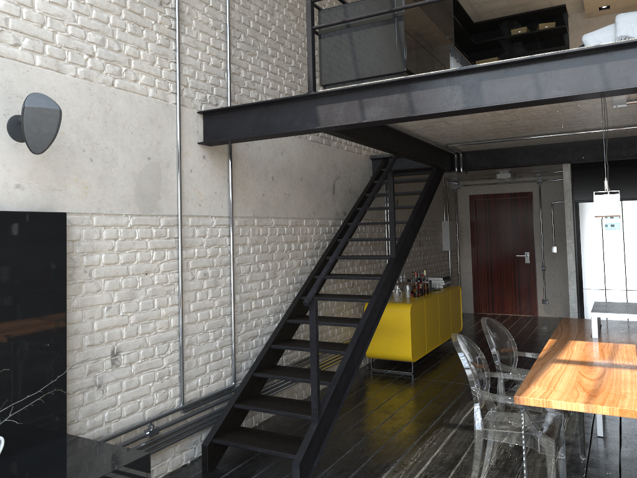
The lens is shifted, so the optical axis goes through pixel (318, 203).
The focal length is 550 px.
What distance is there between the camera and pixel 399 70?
11.2ft

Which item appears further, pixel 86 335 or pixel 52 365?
pixel 86 335

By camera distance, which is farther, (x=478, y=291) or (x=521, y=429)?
(x=478, y=291)

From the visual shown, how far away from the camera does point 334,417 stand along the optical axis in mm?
3809

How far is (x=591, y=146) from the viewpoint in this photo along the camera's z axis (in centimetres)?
576

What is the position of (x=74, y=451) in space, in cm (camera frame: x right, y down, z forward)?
(-118, 120, 266)

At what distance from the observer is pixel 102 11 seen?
337 cm

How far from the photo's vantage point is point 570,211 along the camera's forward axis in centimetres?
675

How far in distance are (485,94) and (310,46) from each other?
1203 mm

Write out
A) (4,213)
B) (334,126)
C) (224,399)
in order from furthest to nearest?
(224,399) > (334,126) > (4,213)

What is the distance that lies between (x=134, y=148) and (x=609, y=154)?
470 centimetres

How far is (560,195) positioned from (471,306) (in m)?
2.58

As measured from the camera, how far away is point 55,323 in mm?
2883

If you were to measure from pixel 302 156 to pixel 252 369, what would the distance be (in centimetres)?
214

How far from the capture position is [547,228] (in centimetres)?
975

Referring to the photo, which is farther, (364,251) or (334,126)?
(364,251)

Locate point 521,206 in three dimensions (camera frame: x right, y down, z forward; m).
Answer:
(3.69, 0.07, 10.01)

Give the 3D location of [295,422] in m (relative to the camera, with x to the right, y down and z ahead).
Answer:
(-0.19, 1.83, 4.59)

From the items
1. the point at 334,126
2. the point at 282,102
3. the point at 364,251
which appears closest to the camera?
the point at 334,126

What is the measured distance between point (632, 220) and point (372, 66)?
4.68 m

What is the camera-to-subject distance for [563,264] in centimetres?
960

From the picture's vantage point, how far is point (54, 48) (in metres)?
3.06

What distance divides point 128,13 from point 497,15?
7.78m
